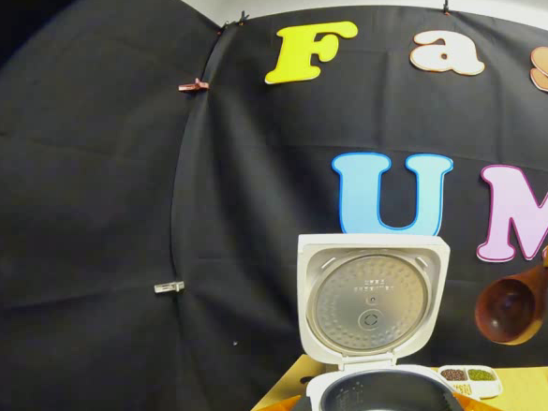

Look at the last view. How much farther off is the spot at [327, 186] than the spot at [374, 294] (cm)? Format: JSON {"result_cm": 41.8}
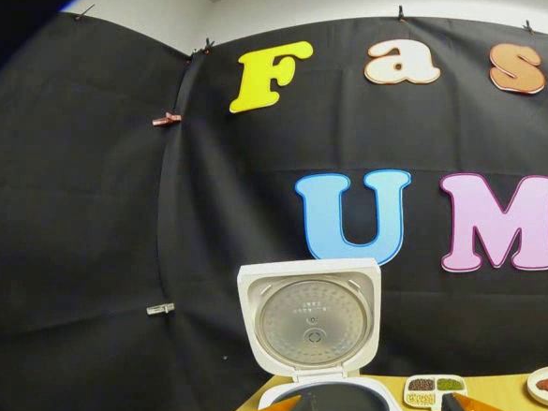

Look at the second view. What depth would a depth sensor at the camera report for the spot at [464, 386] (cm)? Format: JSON {"result_cm": 48.2}
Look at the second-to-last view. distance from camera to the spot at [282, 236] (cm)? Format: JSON {"result_cm": 87.3}
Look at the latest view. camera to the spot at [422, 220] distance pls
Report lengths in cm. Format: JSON {"result_cm": 73.7}
